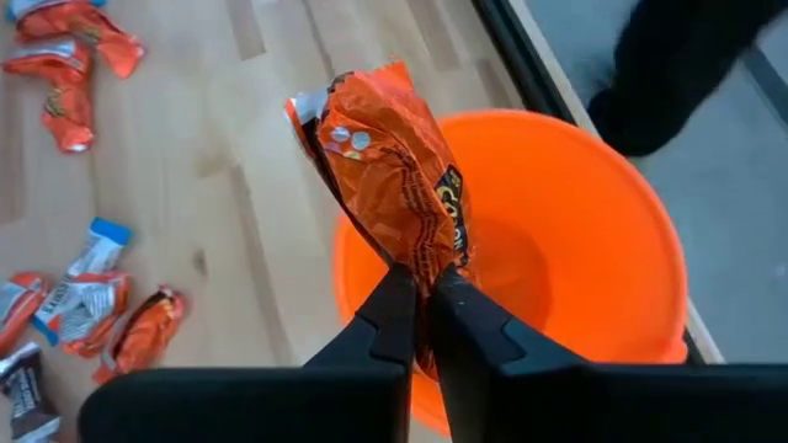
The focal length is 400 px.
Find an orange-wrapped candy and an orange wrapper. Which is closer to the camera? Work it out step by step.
Orange-wrapped candy: at (365, 124), depth ≈ 10.0 cm
Orange wrapper: at (143, 332), depth ≈ 26.7 cm
Comparison: 10.0 < 26.7
Closer: orange-wrapped candy
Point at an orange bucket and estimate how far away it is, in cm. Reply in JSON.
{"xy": [581, 262], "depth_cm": 22.7}
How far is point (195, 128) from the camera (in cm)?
33.1
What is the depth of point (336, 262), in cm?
17.5
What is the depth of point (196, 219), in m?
0.308
